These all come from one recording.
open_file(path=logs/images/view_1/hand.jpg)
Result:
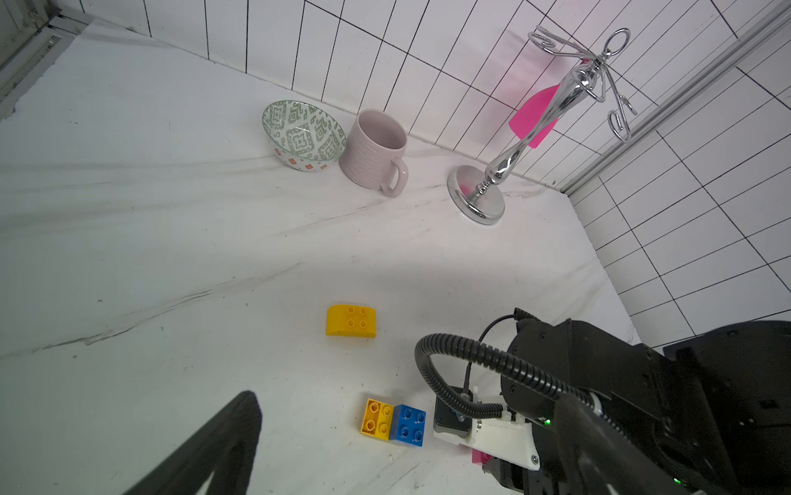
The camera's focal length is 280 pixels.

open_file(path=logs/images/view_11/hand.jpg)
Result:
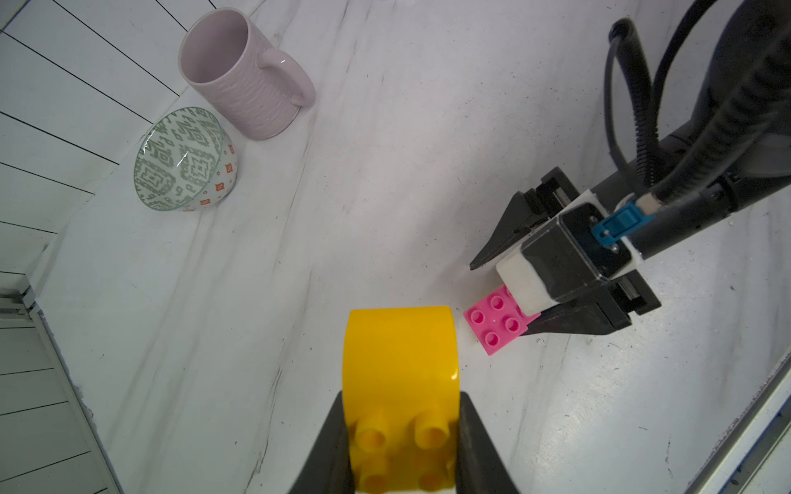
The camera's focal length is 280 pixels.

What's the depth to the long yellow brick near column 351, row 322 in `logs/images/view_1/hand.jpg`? 0.337 m
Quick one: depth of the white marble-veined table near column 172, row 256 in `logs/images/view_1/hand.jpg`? 0.293 m
